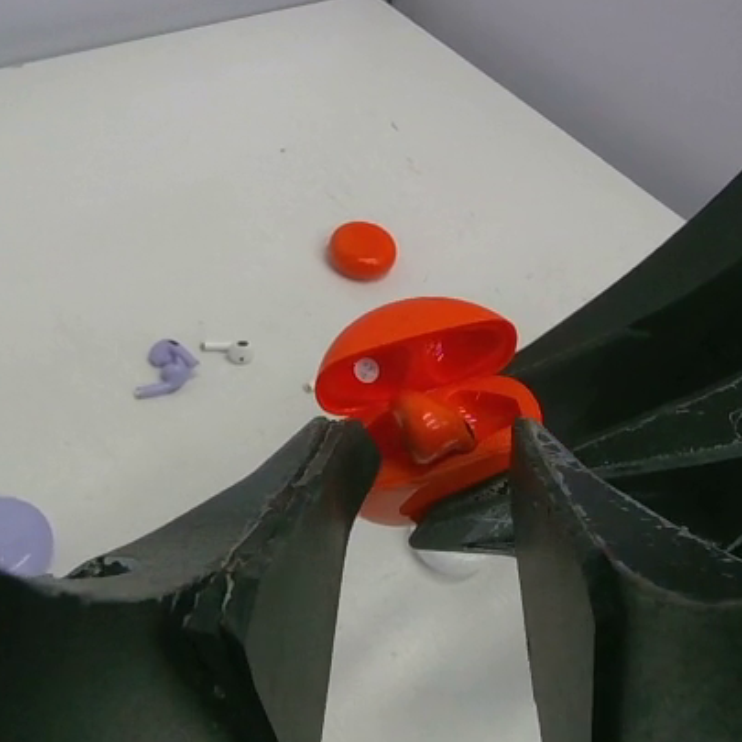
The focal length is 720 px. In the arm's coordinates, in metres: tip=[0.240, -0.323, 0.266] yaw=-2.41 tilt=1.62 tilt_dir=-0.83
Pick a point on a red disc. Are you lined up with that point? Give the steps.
Red disc: at (363, 250)
Spot straight below the gripper: (426, 437)
Error right in the picture: about 0.007 m (measured in the arm's xy plane; from this camera angle, the point appears left of the landing spot)
Error up in the picture: about 0.309 m
Picture right, in the arm's axes = (cos(yaw), sin(yaw)) = (cos(-2.41), sin(-2.41)) = (-0.744, -0.668)
Picture up, in the arm's axes = (-sin(yaw), cos(yaw)) = (0.668, -0.744)
Move = error right * picture right + error up * picture up = 0.007 * (-0.744, -0.668) + 0.309 * (0.668, -0.744) = (0.201, -0.235) m
Goal = tip + move = (0.240, -0.323) + (0.201, -0.235) = (0.441, -0.558) m
Length of the move = sqrt(0.201^2 + (-0.235)^2) = 0.309 m
Lined up (within 0.02 m)? 0.309 >= 0.02, so no
